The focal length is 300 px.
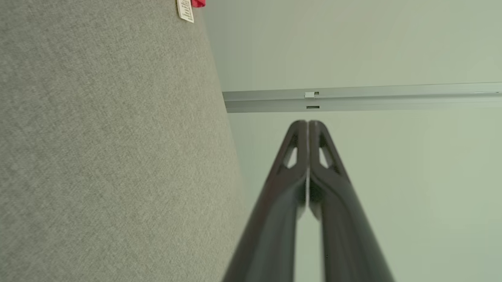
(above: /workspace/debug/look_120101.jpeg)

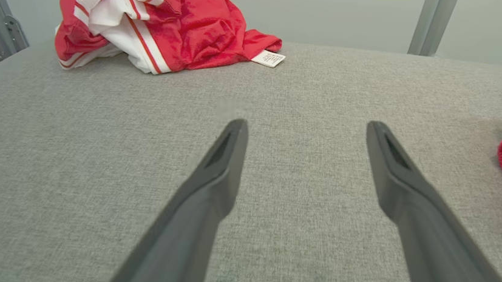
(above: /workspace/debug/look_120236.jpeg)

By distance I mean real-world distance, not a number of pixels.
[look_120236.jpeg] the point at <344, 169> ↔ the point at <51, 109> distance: 9.8in.
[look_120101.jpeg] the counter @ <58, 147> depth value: 7.0in.
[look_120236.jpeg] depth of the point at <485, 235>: 6.6in.
